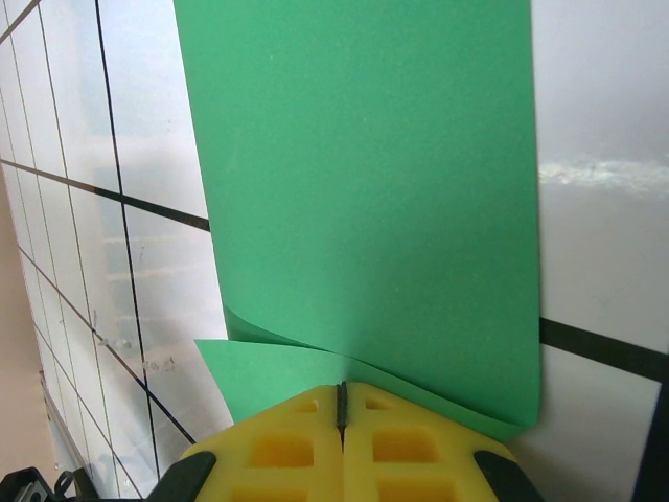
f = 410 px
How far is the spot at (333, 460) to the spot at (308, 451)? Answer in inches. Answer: around 0.4 inches
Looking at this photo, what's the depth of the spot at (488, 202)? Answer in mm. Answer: around 63 millimeters
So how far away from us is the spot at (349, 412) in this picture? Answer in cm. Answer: around 7.6 centimeters
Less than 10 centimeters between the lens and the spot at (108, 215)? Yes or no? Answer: no
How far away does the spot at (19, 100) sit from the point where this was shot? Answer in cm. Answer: around 32.3 centimeters
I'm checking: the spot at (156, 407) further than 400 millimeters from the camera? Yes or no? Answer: no
